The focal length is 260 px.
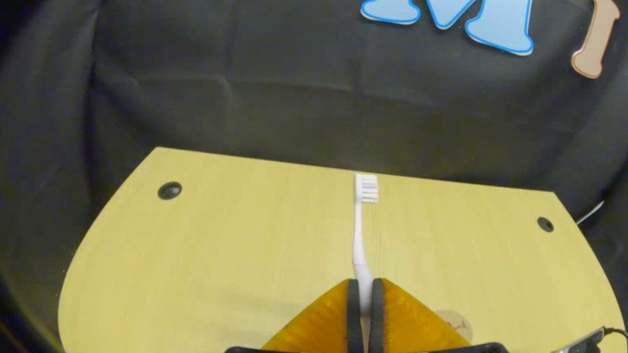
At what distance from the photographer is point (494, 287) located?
0.347 meters

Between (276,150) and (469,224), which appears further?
(276,150)

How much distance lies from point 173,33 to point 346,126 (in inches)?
21.86

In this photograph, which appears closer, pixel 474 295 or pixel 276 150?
pixel 474 295

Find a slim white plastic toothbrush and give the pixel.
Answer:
[360,251]

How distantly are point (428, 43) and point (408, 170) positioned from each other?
1.244 ft

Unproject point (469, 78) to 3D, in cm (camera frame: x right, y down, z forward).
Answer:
(33.9, -25.0, 45.7)

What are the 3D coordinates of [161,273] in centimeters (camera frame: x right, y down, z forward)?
(-27.6, 18.9, 36.4)

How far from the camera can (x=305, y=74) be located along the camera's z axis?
1.774ft

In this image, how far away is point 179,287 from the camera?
0.348 meters

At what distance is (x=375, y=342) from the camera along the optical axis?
8.0 cm

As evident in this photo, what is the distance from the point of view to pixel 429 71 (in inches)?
18.66

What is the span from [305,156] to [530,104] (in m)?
0.625

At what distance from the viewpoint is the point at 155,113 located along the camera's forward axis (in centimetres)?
68.2

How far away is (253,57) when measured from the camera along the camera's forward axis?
1.741 ft

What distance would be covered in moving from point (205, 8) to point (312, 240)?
0.645 m

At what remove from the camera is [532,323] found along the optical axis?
26.1cm

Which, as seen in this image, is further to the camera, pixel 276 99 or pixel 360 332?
pixel 276 99
